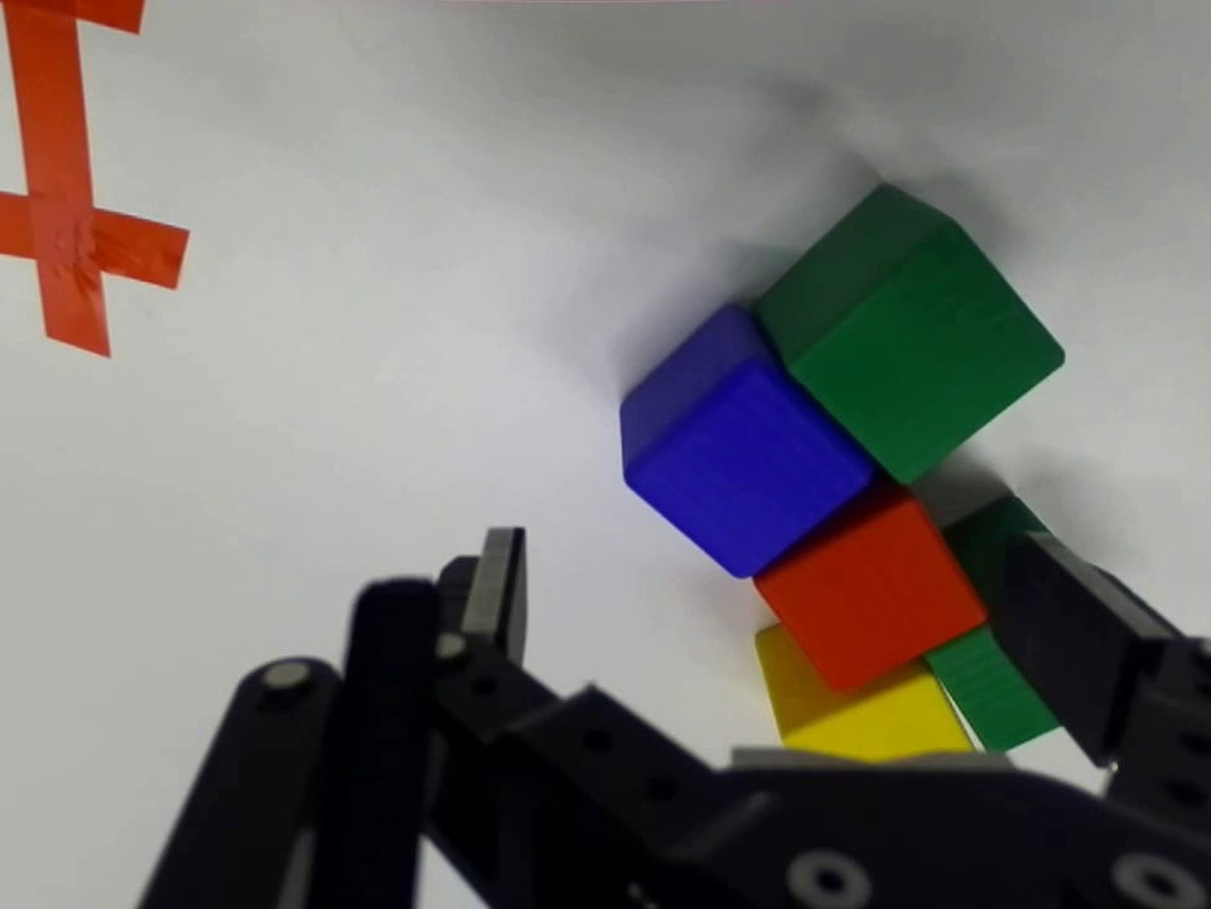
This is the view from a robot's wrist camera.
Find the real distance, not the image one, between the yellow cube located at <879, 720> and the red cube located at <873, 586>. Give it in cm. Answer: Approximately 5.0 cm.
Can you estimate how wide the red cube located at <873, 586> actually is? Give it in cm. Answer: Approximately 5.0 cm.
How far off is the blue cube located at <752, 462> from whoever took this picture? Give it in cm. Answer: Approximately 22.4 cm.
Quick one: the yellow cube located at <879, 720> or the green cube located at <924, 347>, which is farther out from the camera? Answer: The yellow cube.
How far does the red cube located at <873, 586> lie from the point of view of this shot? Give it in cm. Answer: Approximately 24.0 cm.
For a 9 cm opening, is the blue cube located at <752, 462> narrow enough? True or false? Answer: True.
